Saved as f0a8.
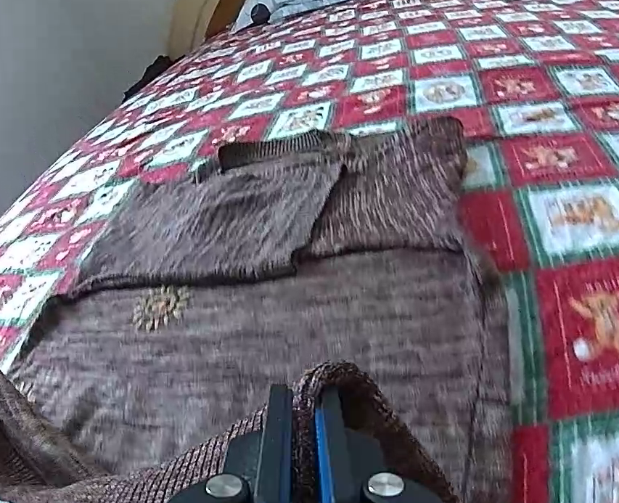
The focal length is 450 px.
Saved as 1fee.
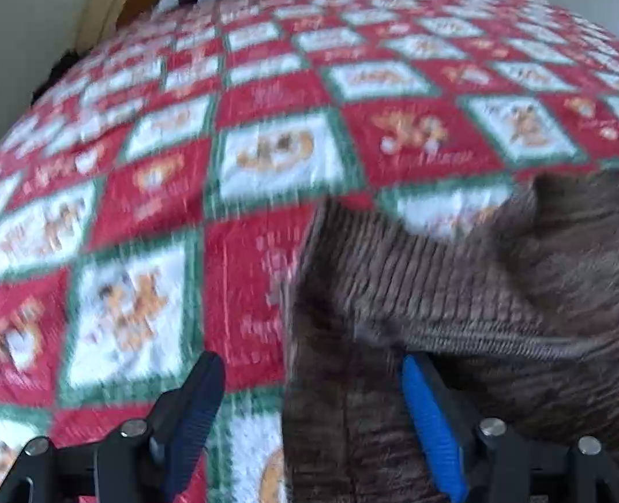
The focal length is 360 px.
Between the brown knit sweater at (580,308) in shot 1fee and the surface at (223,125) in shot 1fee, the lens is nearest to the brown knit sweater at (580,308) in shot 1fee.
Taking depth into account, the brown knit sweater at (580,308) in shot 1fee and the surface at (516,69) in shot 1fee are 31.0 centimetres apart.
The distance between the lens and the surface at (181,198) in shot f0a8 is 47.0 centimetres.
